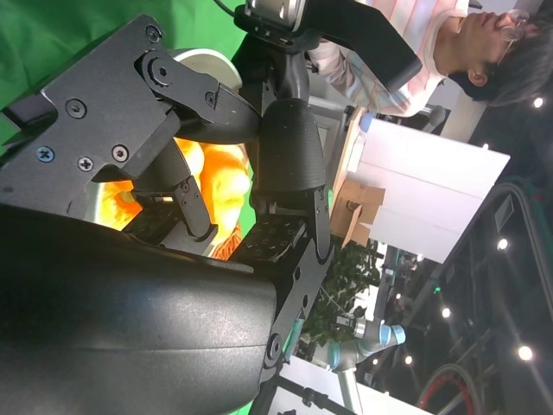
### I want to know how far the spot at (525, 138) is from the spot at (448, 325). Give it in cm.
284

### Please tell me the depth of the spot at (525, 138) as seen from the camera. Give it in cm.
441

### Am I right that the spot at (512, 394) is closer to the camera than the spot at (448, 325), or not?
yes

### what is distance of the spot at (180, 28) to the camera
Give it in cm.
33

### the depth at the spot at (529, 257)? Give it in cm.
364

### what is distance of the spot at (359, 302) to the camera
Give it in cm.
466

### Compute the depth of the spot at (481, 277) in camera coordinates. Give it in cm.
458

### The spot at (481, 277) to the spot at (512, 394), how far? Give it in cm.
159

